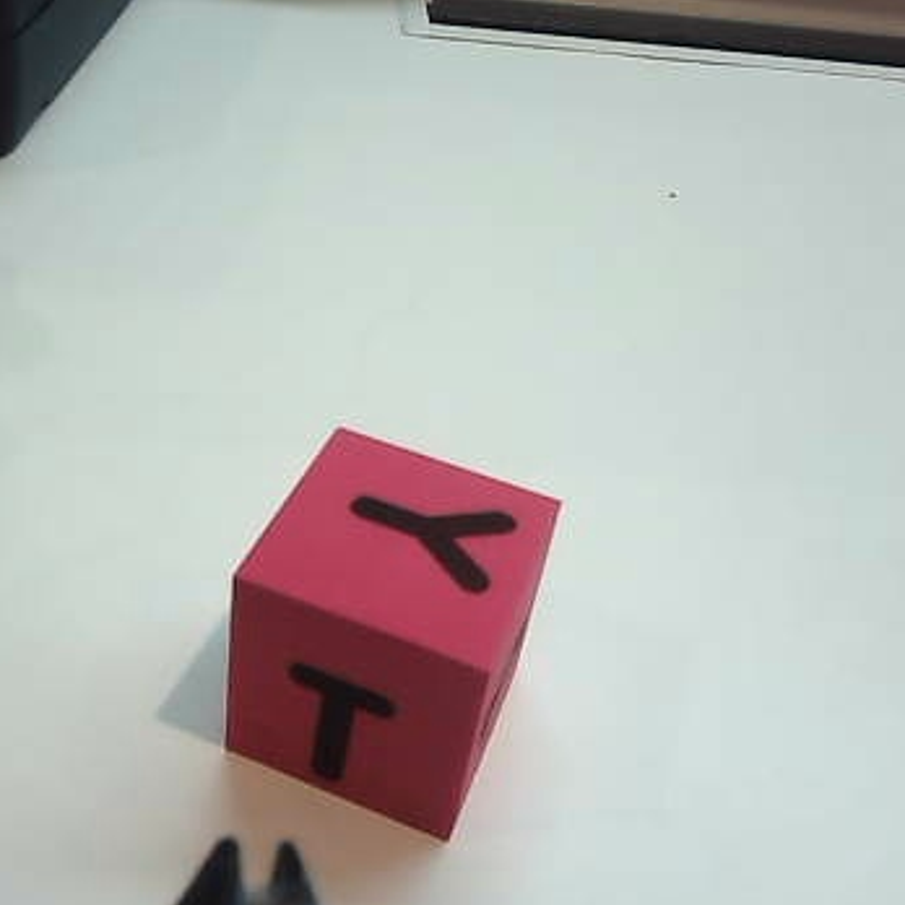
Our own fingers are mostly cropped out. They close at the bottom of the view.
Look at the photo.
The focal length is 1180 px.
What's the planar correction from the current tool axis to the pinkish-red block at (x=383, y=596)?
Right by 0.4 in, then down by 2.0 in
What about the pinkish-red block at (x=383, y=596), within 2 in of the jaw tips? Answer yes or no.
No
